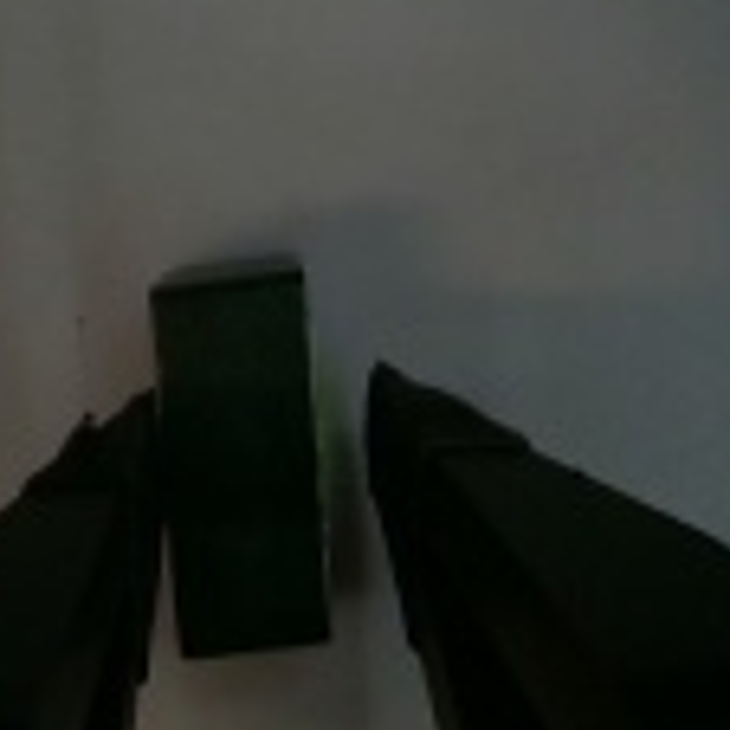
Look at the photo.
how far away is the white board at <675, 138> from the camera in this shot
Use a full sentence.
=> Looking through the camera, the white board at <675, 138> is about 164 mm away.
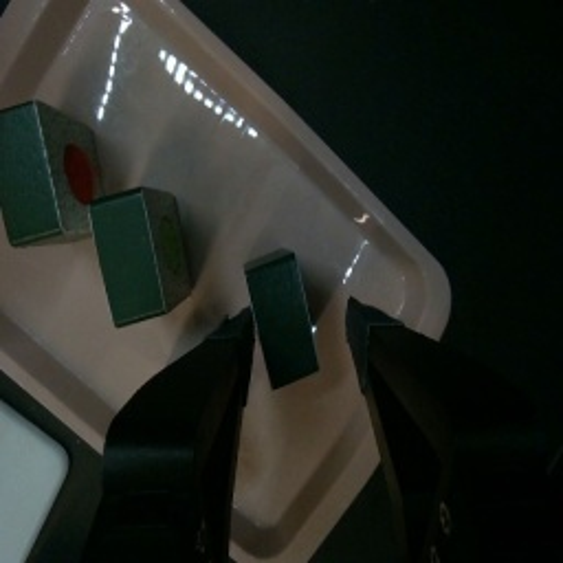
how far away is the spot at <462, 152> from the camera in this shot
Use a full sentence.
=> Looking through the camera, the spot at <462, 152> is about 183 mm away.
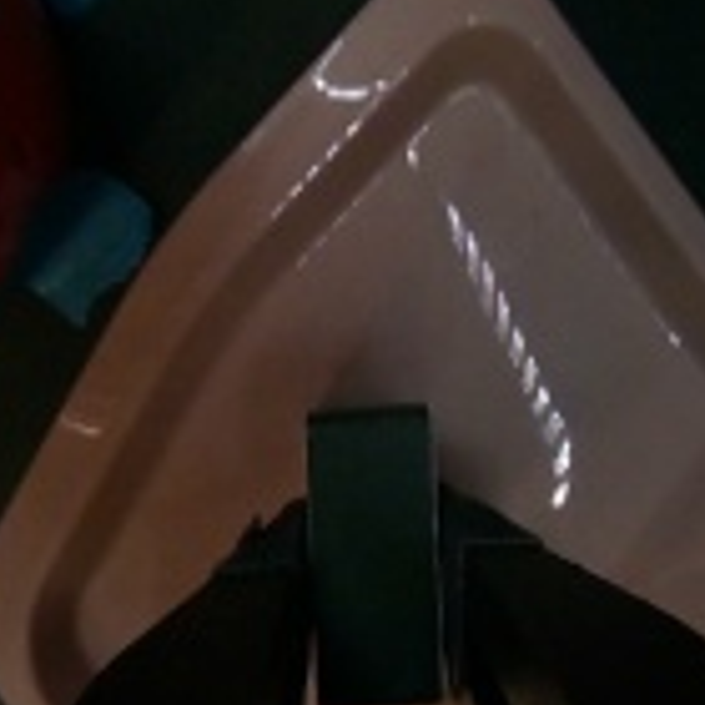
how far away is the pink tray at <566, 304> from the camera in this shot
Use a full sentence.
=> Looking through the camera, the pink tray at <566, 304> is about 166 mm away.
